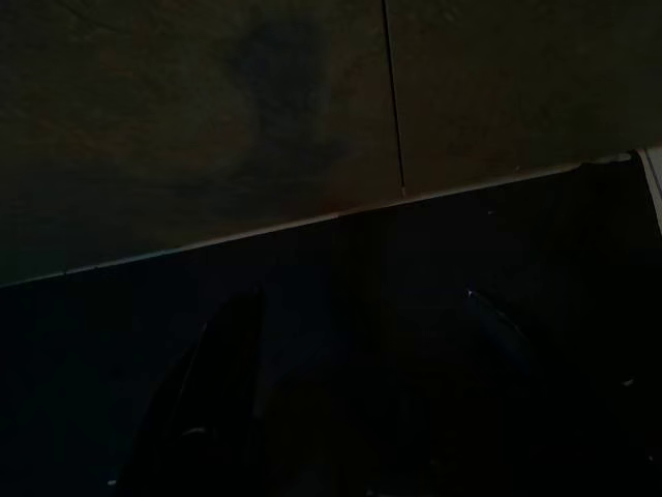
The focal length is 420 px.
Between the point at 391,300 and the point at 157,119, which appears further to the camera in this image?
the point at 391,300

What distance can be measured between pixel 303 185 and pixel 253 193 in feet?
0.21

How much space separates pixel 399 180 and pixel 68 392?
2.419 feet

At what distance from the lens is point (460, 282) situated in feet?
2.26

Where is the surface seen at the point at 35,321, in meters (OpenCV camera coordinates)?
(-0.590, 0.162, 0.835)

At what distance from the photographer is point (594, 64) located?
36.3cm

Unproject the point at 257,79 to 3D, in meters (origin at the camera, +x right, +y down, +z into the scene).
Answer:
(-0.053, -0.120, 0.309)

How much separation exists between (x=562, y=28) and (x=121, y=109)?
0.34 meters

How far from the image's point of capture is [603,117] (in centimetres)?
47.9

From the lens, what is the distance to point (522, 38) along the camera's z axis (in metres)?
0.31

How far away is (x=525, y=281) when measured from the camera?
0.67 metres

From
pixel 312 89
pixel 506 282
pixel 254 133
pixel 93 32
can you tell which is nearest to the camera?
pixel 93 32

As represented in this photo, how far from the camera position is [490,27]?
11.50 inches

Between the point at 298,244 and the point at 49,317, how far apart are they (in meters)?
0.53

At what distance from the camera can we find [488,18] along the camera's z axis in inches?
11.12

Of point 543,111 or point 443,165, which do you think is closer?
point 543,111

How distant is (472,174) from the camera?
24.16 inches

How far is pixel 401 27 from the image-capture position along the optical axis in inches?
10.99

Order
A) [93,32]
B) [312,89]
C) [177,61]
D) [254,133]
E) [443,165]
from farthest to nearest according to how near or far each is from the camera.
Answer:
1. [443,165]
2. [254,133]
3. [312,89]
4. [177,61]
5. [93,32]

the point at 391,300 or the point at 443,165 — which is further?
the point at 391,300

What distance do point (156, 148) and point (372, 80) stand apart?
20.6 centimetres

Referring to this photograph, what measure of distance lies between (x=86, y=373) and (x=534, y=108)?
86.7cm

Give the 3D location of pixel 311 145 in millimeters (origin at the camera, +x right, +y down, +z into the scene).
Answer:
(-17, -99, 430)
